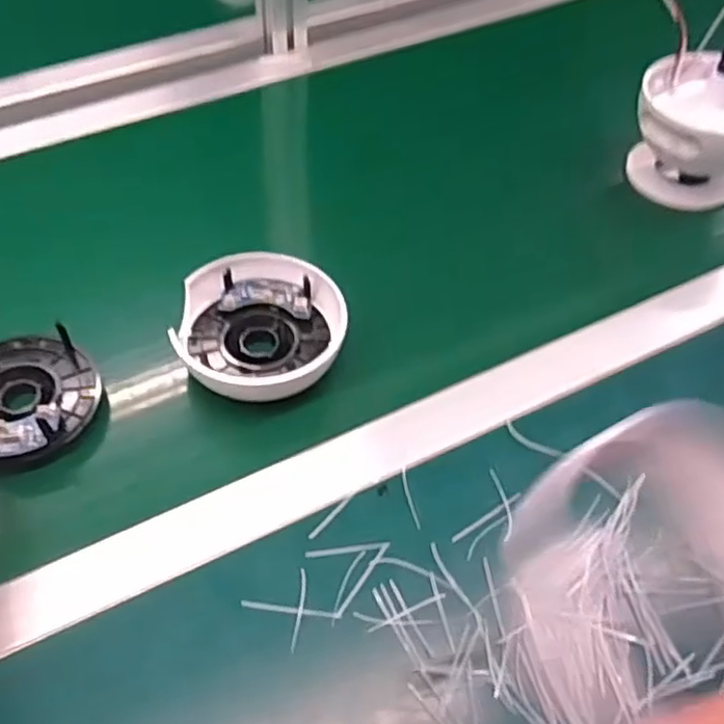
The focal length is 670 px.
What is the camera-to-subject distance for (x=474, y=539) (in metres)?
0.393

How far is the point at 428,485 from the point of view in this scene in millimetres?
419

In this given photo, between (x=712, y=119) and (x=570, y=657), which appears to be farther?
(x=712, y=119)

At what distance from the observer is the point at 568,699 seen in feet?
1.117

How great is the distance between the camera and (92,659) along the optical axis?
1.081ft

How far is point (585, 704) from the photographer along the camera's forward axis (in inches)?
13.37

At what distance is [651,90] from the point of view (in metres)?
0.597

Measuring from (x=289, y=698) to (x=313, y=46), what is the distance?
65.7 cm

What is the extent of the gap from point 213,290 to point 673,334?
33.3cm

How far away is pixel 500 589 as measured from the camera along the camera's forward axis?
37.6 cm

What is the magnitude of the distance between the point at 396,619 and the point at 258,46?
62.4 cm

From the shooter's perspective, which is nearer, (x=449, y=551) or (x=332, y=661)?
(x=332, y=661)

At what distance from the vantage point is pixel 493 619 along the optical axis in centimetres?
36.4

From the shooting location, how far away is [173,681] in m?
0.327

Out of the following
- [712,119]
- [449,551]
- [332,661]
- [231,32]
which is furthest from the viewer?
[231,32]

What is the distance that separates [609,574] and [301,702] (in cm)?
18.9

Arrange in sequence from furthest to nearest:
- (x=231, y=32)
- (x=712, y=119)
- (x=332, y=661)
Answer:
(x=231, y=32) > (x=712, y=119) > (x=332, y=661)

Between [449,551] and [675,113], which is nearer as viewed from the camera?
[449,551]

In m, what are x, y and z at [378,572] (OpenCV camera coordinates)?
(0.009, 0.124, 0.378)

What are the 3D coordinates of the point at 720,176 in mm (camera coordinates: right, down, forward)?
(297, -149, 615)

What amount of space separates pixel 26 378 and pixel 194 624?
20.9 centimetres

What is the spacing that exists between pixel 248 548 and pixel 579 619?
0.626 ft

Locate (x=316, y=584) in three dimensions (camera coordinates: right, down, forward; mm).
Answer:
(-27, 129, 370)
